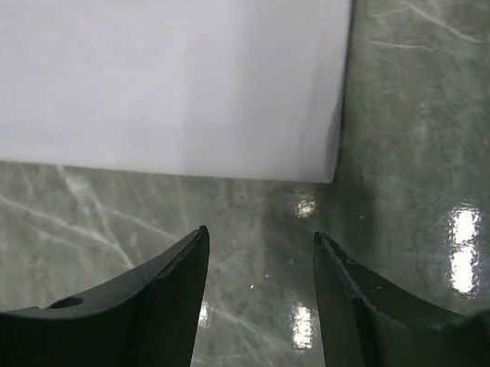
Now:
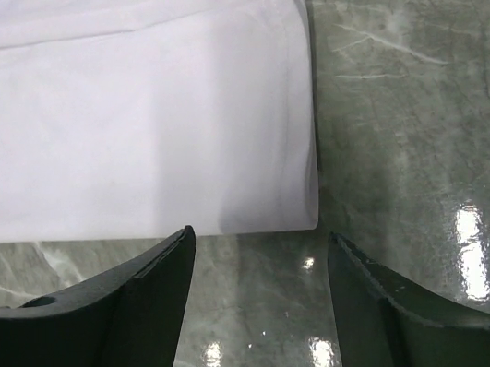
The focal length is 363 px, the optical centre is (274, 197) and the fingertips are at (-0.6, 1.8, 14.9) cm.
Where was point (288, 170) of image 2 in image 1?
[311, 128]
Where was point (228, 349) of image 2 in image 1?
[231, 287]
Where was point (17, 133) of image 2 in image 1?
[52, 59]
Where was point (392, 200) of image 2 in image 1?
[406, 167]
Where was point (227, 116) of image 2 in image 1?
[259, 70]
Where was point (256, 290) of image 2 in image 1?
[265, 235]
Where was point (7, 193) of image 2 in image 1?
[37, 116]
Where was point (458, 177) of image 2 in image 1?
[471, 153]
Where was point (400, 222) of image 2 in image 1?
[411, 188]
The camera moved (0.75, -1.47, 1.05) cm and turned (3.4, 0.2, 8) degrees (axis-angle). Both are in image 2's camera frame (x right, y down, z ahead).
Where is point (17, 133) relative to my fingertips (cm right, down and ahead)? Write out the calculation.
Same point in image 1: (52, 59)
Lens distortion: small
Without the rotation = (52, 59) rotated by (-3.4, -0.2, -8) degrees = (39, 114)
Shift in x = 39 − 17 = 22 px
Pixels from centre = 39 − 274 = -235 px
Depth = (focal length × move right − pixels from centre × move ahead) ÷ shift = (363 × 0.75 − (-235) × 1.05) ÷ 22 = (272.25 − (-246.75)) ÷ 22 = 519 ÷ 22 = 23.6 cm
Right of the camera ≈ -17.0 cm
Down from the camera ≈ -4.3 cm
Offset = (right, down, depth) − fingertips = (-17.0, -4.3, 23.6) − (-0.6, 1.8, 14.9) = (-16.4, -6.1, 8.7) cm
Would the fingertips close on that exact spot? no
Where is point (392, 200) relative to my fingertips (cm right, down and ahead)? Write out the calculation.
Same point in image 1: (406, 167)
Lens distortion: small
Without the rotation = (406, 167) rotated by (-3.4, -0.2, -8) degrees = (400, 171)
Shift in y = 171 − 200 = -29 px
Pixels from centre = 171 − 197 = -26 px
Depth = (focal length × move down − pixels from centre × move ahead) ÷ shift = (363 × (-1.47) − (-26) × 1.05) ÷ (-29) = (-533.61 − (-27.3)) ÷ (-29) = -506.31 ÷ (-29) = 17.5 cm
Right of the camera = (x − centre x) × depth ÷ focal length = (392 − 274) × 17.5 ÷ 363 = 5.7 cm
Down from the camera = (y − centre y) × depth ÷ focal length = (200 − 197) × 17.5 ÷ 363 = 0.1 cm
Offset = (right, down, depth) − fingertips = (5.7, 0.1, 17.5) − (-0.6, 1.8, 14.9) = (6.3, -1.7, 2.6) cm
Would the fingertips close on that exact spot? no
